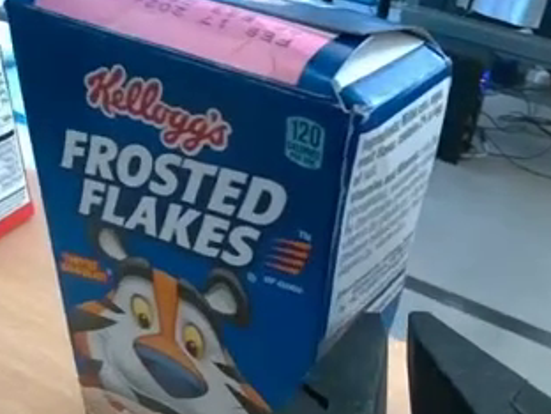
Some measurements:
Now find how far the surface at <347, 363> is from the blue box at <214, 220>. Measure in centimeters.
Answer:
approximately 3.7 cm
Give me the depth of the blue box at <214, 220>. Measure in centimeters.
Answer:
approximately 10.3 cm
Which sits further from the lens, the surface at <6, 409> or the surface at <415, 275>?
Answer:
the surface at <415, 275>
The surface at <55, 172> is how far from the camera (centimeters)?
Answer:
approximately 12.2 cm
